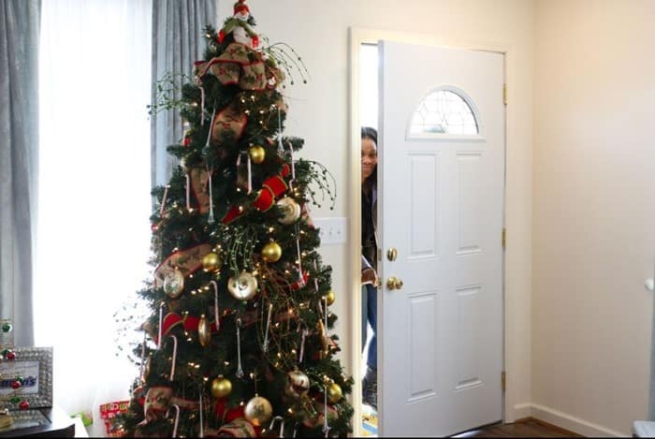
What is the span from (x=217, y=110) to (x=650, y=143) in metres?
2.28

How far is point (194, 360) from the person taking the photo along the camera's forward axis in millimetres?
2391

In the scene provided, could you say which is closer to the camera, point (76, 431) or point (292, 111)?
point (76, 431)

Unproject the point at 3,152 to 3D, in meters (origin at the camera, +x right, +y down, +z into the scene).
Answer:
(-1.23, -0.26, 2.70)

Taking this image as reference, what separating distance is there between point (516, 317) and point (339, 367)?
1880 mm

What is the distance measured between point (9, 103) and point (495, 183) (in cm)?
252

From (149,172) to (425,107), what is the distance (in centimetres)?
148

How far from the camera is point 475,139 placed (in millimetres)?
3869

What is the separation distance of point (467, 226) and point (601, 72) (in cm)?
108

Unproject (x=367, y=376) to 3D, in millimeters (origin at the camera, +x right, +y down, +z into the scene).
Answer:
(250, 988, 4449)

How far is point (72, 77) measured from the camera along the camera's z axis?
9.58 feet

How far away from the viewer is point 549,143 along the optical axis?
409cm

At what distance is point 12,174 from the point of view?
108 inches

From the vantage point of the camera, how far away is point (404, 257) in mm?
3629

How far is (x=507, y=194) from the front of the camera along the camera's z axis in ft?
13.4

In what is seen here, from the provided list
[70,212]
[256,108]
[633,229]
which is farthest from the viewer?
[633,229]

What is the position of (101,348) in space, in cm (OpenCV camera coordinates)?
(-96, 55, 302)

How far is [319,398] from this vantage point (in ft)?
8.32

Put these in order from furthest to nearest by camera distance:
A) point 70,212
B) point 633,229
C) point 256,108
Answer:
point 633,229 → point 70,212 → point 256,108

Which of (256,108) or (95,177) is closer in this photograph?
(256,108)

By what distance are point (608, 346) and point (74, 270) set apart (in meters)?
2.73

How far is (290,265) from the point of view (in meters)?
2.53

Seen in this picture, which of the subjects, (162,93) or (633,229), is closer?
(162,93)
